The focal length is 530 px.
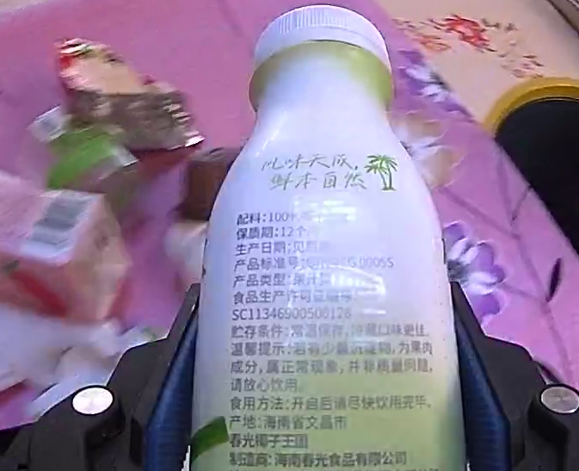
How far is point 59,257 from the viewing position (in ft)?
0.663

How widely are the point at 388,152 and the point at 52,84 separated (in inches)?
12.65

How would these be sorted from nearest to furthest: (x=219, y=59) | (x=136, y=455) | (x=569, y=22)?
(x=136, y=455), (x=219, y=59), (x=569, y=22)

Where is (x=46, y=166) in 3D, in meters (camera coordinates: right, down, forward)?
(-0.125, -0.032, 0.251)

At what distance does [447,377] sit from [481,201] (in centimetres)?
23.7

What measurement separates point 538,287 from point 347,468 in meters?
0.234

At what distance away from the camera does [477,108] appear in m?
1.098

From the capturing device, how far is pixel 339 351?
0.086 metres

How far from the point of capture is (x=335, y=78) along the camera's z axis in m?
0.127

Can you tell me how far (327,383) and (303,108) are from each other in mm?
65

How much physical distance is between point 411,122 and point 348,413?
284mm

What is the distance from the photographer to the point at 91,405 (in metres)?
0.078

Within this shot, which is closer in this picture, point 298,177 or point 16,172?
point 298,177

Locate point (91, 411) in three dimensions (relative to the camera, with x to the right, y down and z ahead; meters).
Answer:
(-0.031, 0.028, 0.077)

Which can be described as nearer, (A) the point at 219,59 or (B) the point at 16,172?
(B) the point at 16,172

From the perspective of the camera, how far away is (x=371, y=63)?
135mm

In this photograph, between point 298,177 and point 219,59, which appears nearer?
point 298,177

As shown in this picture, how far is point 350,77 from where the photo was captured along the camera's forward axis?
0.129 meters

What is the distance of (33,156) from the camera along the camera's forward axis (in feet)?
0.839

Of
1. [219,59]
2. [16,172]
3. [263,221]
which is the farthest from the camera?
[219,59]

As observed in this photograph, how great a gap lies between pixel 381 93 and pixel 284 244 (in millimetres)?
60

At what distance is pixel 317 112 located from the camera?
4.68 inches

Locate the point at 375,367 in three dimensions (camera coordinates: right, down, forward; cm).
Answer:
(1.4, 2.2, 8.5)
